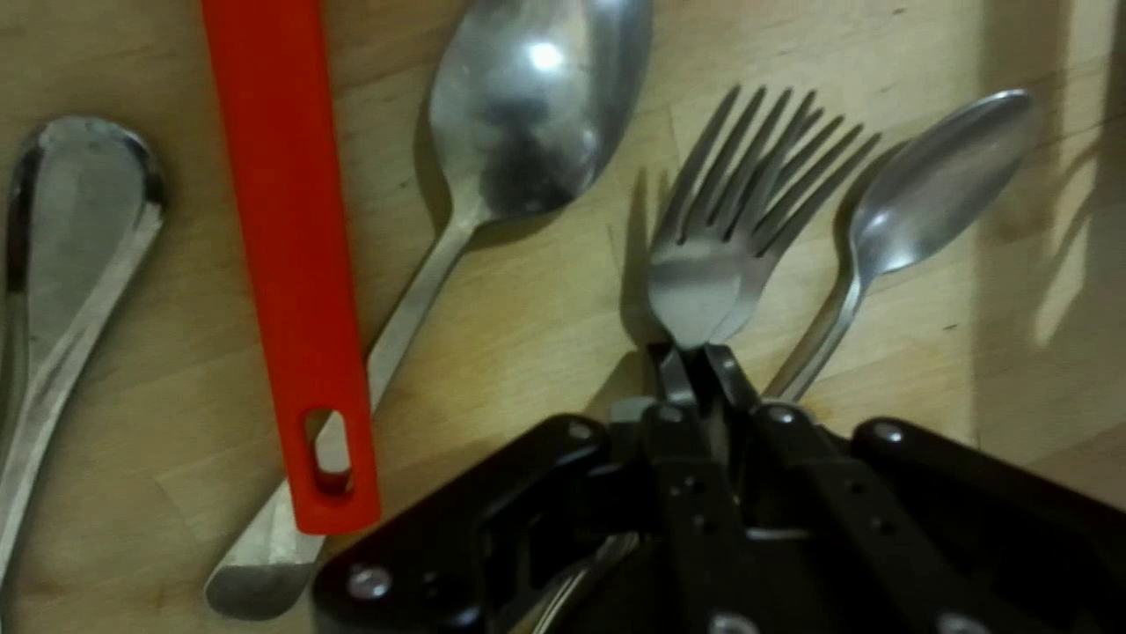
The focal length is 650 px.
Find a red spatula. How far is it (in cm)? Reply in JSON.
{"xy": [289, 221], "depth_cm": 12.9}
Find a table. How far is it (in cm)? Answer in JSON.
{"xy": [493, 351], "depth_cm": 16.5}
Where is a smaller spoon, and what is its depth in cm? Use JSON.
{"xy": [942, 193], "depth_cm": 16.3}
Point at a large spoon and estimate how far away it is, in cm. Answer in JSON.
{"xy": [537, 97], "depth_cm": 13.4}
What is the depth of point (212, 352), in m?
0.148
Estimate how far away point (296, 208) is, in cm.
12.9
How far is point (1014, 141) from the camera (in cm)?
15.6
